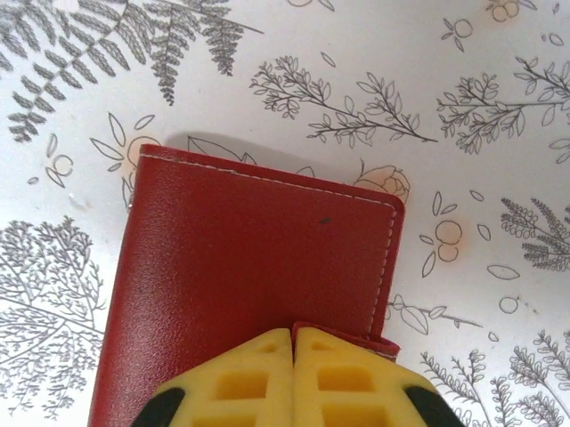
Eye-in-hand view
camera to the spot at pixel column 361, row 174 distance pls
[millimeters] Maybe 108 mm.
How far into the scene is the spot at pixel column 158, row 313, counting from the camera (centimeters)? Approximately 9.9 cm.
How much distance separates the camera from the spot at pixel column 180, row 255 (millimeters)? About 98 mm.
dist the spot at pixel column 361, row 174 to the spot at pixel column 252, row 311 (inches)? Approximately 2.1 in.
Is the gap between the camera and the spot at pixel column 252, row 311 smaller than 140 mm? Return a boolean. true
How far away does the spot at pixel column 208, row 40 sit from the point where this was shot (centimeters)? 10.3 cm, roughly.
